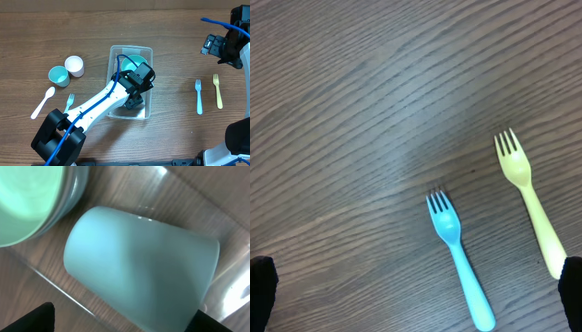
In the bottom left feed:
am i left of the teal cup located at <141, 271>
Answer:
Yes
